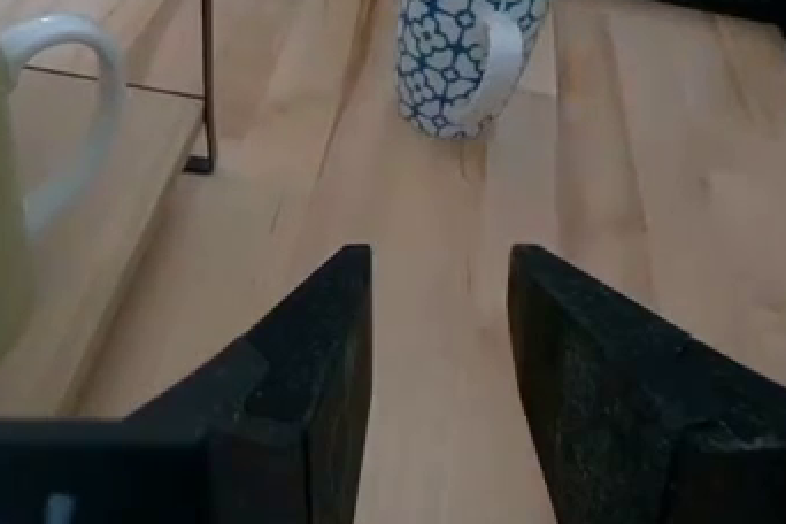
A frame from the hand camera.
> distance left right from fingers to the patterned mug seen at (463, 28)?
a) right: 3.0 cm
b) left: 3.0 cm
a
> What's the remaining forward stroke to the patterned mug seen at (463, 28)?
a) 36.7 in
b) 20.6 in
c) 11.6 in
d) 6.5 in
c
